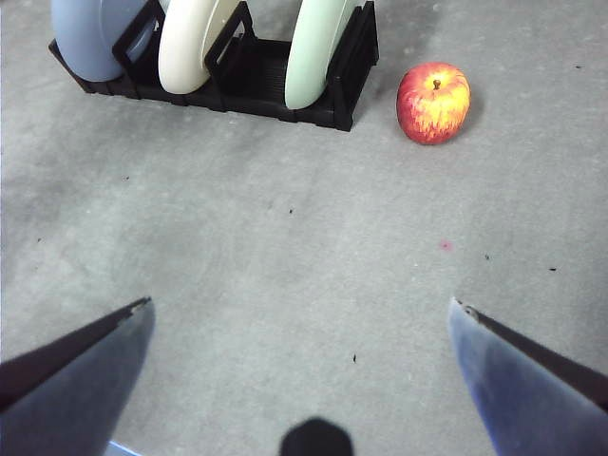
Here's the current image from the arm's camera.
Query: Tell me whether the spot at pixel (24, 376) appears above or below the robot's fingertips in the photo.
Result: Below
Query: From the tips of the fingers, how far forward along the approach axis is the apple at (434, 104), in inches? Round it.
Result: 12
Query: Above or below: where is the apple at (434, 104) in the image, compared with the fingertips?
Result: Above
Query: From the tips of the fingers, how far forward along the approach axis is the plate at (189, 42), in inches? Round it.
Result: 13
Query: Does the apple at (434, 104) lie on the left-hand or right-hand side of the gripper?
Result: right
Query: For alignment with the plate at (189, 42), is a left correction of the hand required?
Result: Yes
